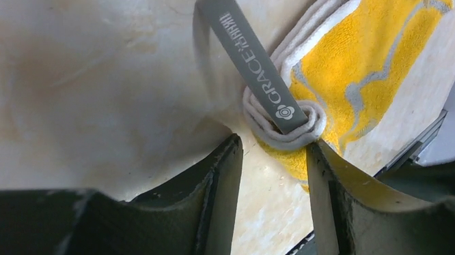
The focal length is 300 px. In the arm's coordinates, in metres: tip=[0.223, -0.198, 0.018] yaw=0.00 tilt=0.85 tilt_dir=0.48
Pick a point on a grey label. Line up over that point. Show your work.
Grey label: at (219, 8)
Going straight down, the gripper lands at: (272, 140)
Offset right in the picture: about -0.022 m
Offset up in the picture: about 0.068 m
Picture right, in the arm's axes = (cos(yaw), sin(yaw)) = (cos(0.00), sin(0.00)) = (1.000, 0.000)
Picture up, in the arm's axes = (-sin(yaw), cos(yaw)) = (0.000, 1.000)
Move = offset right * picture right + offset up * picture up = -0.022 * (1.000, 0.000) + 0.068 * (0.000, 1.000) = (-0.022, 0.068) m
Target = tip + move = (0.223, -0.198) + (-0.022, 0.068) = (0.201, -0.130) m
Distance to move = sqrt((-0.022)^2 + 0.068^2) = 0.071 m
Lined up to begin with (within 0.02 m)? 0.071 >= 0.02, so no
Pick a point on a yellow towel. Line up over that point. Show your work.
Yellow towel: at (344, 57)
Going straight down, the gripper lands at: (272, 140)
Offset right in the picture: about 0.062 m
Offset up in the picture: about 0.027 m
Picture right, in the arm's axes = (cos(yaw), sin(yaw)) = (cos(0.00), sin(0.00)) = (1.000, 0.000)
Picture up, in the arm's axes = (-sin(yaw), cos(yaw)) = (0.000, 1.000)
Move = offset right * picture right + offset up * picture up = 0.062 * (1.000, 0.000) + 0.027 * (0.000, 1.000) = (0.062, 0.027) m
Target = tip + move = (0.223, -0.198) + (0.062, 0.027) = (0.285, -0.171) m
Distance to move = sqrt(0.062^2 + 0.027^2) = 0.068 m
Lined up to begin with (within 0.02 m)? 0.068 >= 0.02, so no
